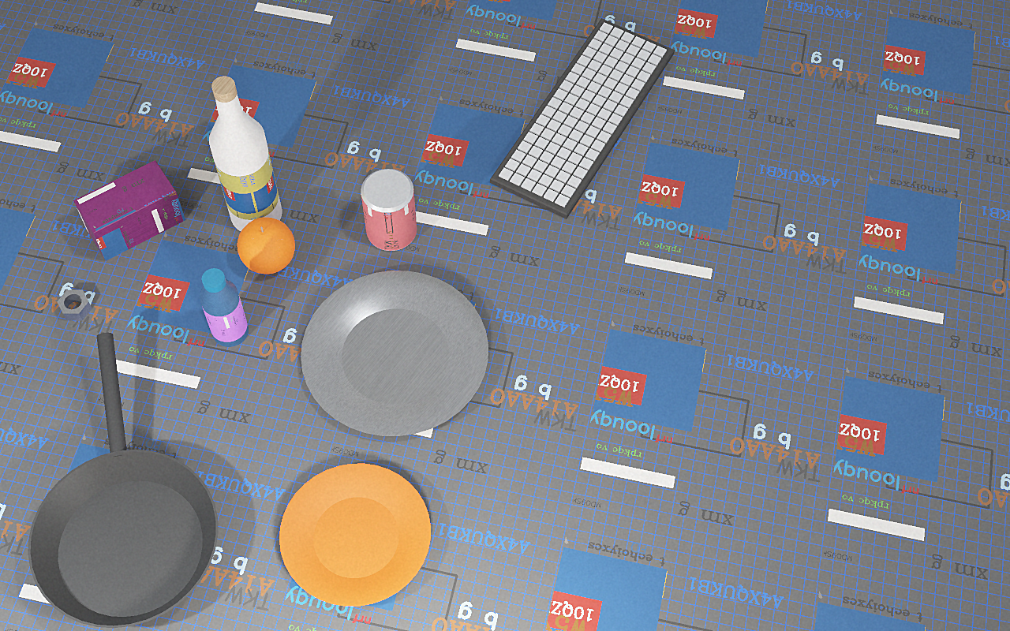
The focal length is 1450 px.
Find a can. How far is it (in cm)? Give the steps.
Location: (389, 209)
Edges: (384, 169), (395, 250)
Size in the image = √((395 - 384)² + (250 - 169)²) = 82 px
Physical size ≈ 12.3 cm
Depth = focal length · physical size / size in the image = 1450 · 12.3 / 82 = 217.5 cm
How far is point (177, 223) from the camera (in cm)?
212.4
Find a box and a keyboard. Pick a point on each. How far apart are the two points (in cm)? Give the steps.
Box: pixel (130, 210), depth ≈ 204.7 cm
Keyboard: pixel (582, 118), depth ≈ 220.5 cm
Gap across the image ≈ 66.5 cm
Depth gap = 220.5 - 204.7 = 15.8 cm
Total distance = √(gap across the image² + depth gap²) = √(66.5² + 15.8²) = 68.4 cm
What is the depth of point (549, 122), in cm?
220.1
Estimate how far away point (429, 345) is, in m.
2.026
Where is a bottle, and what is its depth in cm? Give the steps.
Location: (222, 309)
Edges: (204, 313), (240, 301)
Size in the image = √((240 - 204)² + (313 - 301)²) = 38 px
Physical size ≈ 5.0 cm
Depth = focal length · physical size / size in the image = 1450 · 5.0 / 38 = 190.8 cm
